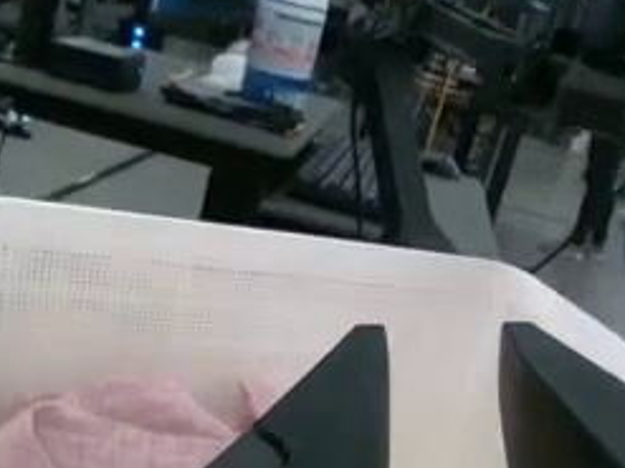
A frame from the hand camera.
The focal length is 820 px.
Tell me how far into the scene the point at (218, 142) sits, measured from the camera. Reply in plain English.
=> That's 1.16m.
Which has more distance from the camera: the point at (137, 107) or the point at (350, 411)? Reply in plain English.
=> The more distant is the point at (137, 107).
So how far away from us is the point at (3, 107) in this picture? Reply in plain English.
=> Looks like 1.27m.
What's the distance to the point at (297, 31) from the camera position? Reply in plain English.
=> 1.30m or so.
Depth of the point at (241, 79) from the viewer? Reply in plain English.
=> That's 1.41m.
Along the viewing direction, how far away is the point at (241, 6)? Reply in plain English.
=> Depth: 1.43m.
